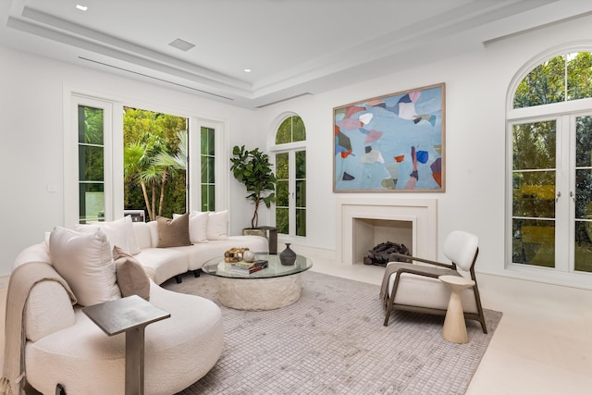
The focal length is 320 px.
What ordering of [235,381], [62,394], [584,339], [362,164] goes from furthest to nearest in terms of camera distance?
[362,164] > [584,339] > [235,381] > [62,394]

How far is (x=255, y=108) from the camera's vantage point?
6.70m

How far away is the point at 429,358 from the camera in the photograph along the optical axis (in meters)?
2.23

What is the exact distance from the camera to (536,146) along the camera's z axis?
12.4ft

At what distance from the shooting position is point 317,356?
2242 millimetres

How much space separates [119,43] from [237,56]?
1.51 m

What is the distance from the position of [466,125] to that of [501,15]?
1310mm

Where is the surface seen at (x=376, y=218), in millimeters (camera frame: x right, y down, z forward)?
(1261, 332, 4930)

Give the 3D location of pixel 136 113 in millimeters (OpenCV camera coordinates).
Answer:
(-4295, -2266, 8516)

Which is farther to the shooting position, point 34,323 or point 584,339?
point 584,339

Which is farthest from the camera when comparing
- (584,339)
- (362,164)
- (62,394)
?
(362,164)

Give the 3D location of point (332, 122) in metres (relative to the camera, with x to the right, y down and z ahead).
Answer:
(0.64, -1.30, 5.51)

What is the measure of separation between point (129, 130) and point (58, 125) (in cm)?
432

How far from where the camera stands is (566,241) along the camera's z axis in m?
3.60

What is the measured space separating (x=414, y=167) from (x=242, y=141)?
139 inches

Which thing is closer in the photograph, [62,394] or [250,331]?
[62,394]

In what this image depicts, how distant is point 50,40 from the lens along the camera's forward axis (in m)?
3.63

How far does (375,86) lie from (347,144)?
1.00 m

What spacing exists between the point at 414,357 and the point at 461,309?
1.94 feet

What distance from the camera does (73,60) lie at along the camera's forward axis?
420cm

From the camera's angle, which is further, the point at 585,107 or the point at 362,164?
the point at 362,164

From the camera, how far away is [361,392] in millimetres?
1852

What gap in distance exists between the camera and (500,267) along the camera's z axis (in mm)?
3896
